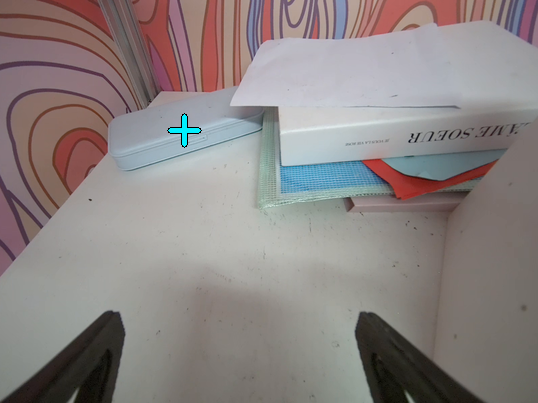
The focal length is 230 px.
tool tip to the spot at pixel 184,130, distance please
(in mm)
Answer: about 234 millimetres
